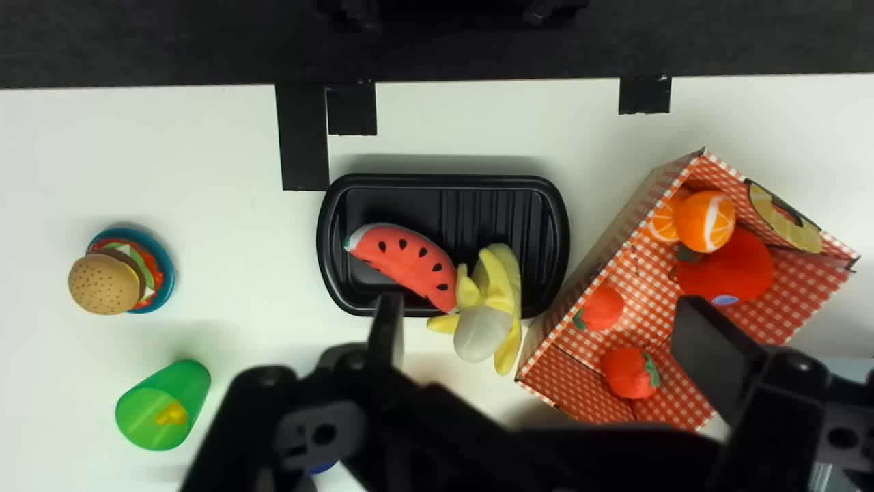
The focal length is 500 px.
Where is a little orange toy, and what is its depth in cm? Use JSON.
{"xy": [629, 370], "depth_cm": 51.5}
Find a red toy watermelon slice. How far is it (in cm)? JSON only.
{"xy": [411, 260], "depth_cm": 49.8}
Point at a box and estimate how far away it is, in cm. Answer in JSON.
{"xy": [821, 274], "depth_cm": 44.4}
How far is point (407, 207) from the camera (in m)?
0.527
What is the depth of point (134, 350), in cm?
58.9
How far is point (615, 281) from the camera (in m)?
0.542
